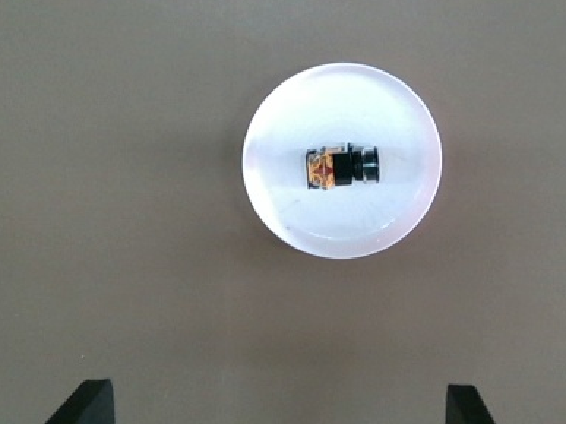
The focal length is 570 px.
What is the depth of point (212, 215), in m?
0.557
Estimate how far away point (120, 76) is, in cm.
52.0
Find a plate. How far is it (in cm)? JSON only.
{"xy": [334, 103], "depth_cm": 52.8}
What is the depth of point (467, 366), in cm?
60.6
